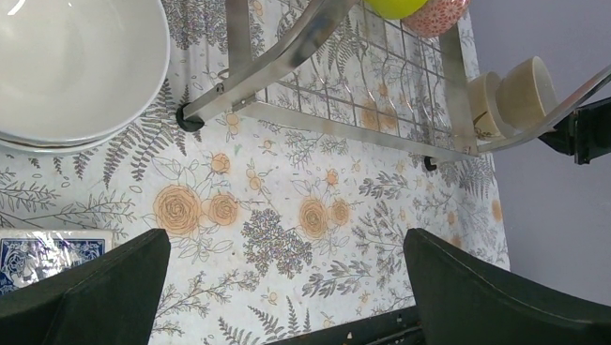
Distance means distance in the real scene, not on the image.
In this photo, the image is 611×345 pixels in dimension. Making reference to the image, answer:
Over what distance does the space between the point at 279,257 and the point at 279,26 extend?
237 mm

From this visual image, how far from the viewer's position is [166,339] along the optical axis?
11.08 inches

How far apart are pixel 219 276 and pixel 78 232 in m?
0.12

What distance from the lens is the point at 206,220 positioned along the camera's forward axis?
32.3 cm

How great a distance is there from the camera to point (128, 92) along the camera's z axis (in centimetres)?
21.8

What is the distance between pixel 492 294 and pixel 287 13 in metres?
0.40

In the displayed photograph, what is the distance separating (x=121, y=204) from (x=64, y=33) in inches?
4.52

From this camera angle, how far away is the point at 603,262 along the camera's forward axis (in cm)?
69.4

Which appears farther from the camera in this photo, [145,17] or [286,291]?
[286,291]

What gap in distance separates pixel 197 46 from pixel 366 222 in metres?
0.26

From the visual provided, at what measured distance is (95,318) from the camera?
9.0 centimetres

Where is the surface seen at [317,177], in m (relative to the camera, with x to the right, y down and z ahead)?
(0.012, 0.006, 0.421)

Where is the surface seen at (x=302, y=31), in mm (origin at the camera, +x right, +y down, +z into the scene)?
(-2, -77, 221)

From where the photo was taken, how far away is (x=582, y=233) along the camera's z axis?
28.31 inches

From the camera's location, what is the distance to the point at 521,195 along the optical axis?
2.599ft

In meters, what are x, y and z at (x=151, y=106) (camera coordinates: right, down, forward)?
(-0.119, -0.051, 0.309)

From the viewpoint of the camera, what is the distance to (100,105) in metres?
0.22

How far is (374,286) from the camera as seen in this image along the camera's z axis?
0.45m

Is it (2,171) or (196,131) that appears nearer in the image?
(2,171)

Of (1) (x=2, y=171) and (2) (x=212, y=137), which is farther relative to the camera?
(2) (x=212, y=137)

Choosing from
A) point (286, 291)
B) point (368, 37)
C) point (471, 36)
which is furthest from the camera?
point (471, 36)

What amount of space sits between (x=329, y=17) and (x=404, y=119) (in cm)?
37.2

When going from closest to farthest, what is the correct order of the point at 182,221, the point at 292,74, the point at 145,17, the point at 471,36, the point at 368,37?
1. the point at 145,17
2. the point at 182,221
3. the point at 292,74
4. the point at 368,37
5. the point at 471,36
